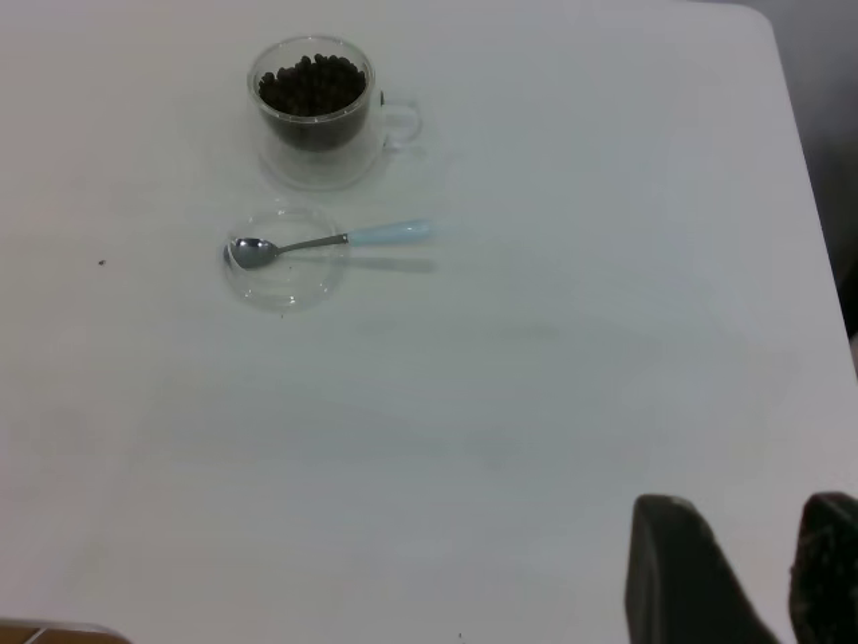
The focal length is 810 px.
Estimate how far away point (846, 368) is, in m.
0.542
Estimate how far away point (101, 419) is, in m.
0.515
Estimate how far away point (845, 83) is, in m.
0.841
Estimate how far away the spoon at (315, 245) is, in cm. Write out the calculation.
Real size ≈ 14.1 cm
Endpoints: (232, 254), (428, 235)
Size in the image = sqrt((428 - 232)^2 + (254 - 235)^2) = 197 px
Depth = focal length * real size / size in the image = 810 * 14.1 / 197 = 58.0 cm
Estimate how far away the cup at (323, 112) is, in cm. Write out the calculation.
Real size ≈ 11.1 cm
Endpoints: (274, 44), (366, 170)
Size in the image = sqrt((366 - 274)^2 + (170 - 44)^2) = 156 px
Depth = focal length * real size / size in the image = 810 * 11.1 / 156 = 57.6 cm
